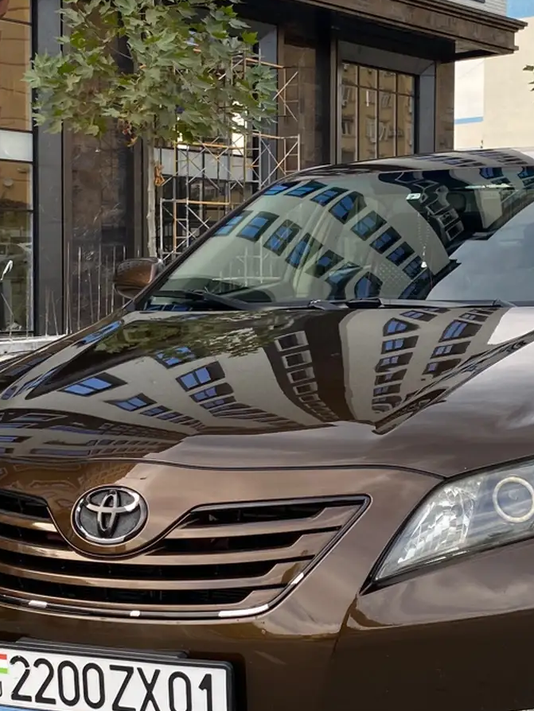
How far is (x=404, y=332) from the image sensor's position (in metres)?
3.04

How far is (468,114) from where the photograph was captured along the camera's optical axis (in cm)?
5801

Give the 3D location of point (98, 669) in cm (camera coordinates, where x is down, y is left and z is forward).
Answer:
(55, 29, 233)

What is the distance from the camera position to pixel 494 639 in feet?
7.27

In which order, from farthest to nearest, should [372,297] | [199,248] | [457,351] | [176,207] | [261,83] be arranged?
[176,207]
[261,83]
[199,248]
[372,297]
[457,351]

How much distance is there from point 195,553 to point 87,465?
0.29 meters

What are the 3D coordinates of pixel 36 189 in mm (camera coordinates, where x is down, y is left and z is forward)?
(-2466, 3401, 19546)

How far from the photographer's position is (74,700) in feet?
7.76

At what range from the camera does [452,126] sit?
25518mm

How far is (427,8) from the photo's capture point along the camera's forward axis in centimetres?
2401

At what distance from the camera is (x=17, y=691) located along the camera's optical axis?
2421 millimetres

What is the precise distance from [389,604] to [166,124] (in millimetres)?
10112

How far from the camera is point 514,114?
181ft

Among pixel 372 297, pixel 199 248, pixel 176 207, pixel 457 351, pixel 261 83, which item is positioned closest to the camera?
pixel 457 351

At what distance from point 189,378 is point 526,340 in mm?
756

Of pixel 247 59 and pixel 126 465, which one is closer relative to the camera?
pixel 126 465

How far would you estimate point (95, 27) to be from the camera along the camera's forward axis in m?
12.8

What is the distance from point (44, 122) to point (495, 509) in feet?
36.4

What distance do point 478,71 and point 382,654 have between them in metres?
56.6

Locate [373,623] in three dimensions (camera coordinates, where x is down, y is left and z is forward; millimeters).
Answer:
(451, -181, 2202)

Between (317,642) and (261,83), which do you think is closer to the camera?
(317,642)

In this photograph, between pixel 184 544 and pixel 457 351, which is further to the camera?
pixel 457 351

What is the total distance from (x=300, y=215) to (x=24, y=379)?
1.31 metres
